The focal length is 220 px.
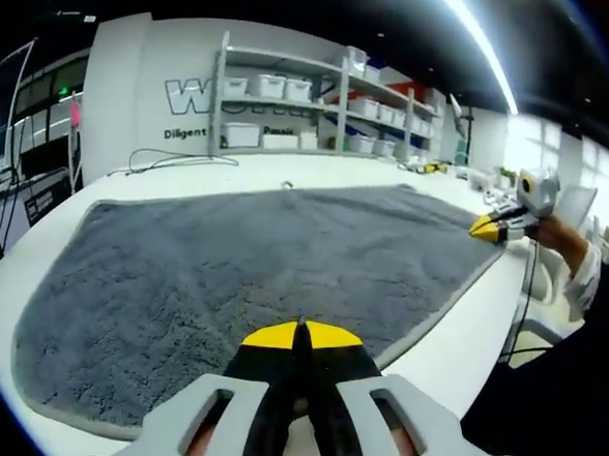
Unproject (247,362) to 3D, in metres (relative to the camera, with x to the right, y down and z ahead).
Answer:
(-0.020, 0.048, 0.067)

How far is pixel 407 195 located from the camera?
1.549 ft

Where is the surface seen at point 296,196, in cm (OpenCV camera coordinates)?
(-1.4, -5.4, 38.4)

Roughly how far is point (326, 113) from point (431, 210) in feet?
10.056

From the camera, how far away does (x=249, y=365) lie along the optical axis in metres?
0.065

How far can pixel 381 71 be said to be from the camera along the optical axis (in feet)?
10.614

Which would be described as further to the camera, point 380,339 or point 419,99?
point 419,99

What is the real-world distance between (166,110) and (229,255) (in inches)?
108.73

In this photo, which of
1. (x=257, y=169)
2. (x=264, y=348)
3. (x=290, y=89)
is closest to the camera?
(x=264, y=348)

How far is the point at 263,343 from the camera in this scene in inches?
3.16

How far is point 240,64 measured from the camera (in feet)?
6.882

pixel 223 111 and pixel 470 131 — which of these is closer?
pixel 470 131

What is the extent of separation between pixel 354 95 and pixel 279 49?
4.739 ft

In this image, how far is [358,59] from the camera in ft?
7.541

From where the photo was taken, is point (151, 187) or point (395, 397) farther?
point (151, 187)

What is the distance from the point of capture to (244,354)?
2.84 inches

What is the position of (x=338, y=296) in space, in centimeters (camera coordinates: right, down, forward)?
(2.5, 5.0, 15.4)

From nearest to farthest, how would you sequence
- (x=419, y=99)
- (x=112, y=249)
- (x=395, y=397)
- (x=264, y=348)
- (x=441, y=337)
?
(x=395, y=397) < (x=264, y=348) < (x=441, y=337) < (x=112, y=249) < (x=419, y=99)

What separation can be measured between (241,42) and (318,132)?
5.819 feet

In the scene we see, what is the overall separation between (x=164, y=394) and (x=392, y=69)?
494.5 cm

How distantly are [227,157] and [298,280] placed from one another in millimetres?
979

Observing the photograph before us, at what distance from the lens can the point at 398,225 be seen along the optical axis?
0.294m

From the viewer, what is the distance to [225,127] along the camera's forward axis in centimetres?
218.9
